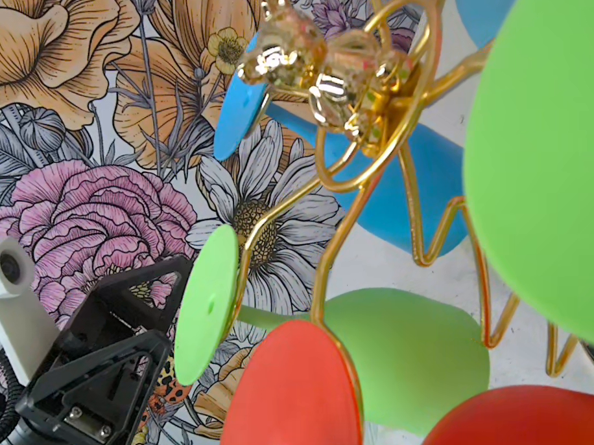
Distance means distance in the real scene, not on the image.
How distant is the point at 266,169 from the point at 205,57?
0.17 m

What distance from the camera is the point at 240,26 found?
2.185ft

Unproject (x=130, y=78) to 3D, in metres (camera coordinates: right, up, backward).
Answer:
(-0.221, 0.176, -0.619)

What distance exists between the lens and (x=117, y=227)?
63.6cm

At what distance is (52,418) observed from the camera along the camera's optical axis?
9.78 inches

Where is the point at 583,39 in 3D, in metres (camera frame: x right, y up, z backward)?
(0.045, 0.027, -0.070)

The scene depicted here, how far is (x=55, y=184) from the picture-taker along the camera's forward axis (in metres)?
0.60

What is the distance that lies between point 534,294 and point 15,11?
2.182 feet

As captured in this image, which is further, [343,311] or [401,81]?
[343,311]

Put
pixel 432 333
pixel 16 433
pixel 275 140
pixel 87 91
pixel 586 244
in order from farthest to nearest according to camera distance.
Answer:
pixel 275 140, pixel 87 91, pixel 16 433, pixel 432 333, pixel 586 244

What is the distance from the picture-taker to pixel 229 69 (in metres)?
0.67

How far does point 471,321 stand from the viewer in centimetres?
25.8

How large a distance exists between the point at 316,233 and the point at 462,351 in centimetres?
52.4

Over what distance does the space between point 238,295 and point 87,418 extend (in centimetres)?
14.9

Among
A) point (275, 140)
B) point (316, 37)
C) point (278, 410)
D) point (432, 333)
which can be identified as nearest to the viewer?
point (278, 410)

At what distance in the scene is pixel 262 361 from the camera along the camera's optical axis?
0.437 ft

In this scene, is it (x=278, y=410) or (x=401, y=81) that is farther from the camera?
(x=401, y=81)

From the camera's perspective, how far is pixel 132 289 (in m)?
0.35

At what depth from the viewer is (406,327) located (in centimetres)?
23.4

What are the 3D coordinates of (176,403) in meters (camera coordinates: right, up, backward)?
(-0.197, -0.283, -0.703)

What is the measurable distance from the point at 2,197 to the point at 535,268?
659 mm

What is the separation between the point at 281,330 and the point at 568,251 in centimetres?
8.4

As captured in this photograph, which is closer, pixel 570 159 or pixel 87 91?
pixel 570 159
